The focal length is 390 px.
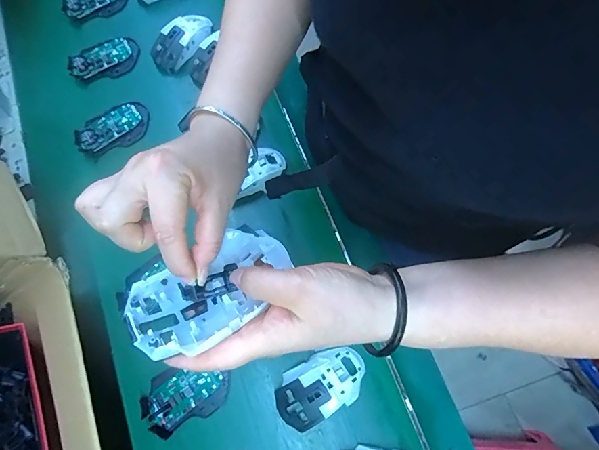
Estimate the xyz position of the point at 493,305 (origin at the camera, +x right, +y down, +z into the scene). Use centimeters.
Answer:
(12.5, 5.2, 26.3)

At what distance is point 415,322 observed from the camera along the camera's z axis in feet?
0.815

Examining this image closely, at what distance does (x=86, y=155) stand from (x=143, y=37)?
0.230m

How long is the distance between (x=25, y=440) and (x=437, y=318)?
0.419 metres

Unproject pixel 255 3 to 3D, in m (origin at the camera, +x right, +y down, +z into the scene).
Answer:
(-0.037, -0.182, 0.316)

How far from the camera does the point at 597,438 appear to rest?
3.931 feet

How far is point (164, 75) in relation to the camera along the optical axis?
2.039 feet

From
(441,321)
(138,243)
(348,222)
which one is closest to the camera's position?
(138,243)

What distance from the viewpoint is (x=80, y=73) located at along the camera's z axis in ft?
1.988

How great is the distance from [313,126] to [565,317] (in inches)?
11.52

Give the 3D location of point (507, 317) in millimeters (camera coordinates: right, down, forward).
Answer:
(135, 60, 265)

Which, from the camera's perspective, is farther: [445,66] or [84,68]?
[84,68]

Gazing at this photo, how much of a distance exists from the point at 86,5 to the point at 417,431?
0.829 m

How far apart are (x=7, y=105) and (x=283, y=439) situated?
65.0 centimetres

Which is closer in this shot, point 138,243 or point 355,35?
point 138,243

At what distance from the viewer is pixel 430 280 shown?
0.886ft

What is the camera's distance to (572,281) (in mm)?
265

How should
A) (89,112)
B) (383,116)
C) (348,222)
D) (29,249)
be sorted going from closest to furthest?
(383,116)
(29,249)
(348,222)
(89,112)

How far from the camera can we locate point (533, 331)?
26.6 cm

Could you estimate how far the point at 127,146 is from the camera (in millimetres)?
573

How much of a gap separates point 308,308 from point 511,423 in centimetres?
131.0

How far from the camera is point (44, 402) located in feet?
1.273

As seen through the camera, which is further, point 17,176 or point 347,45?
point 17,176
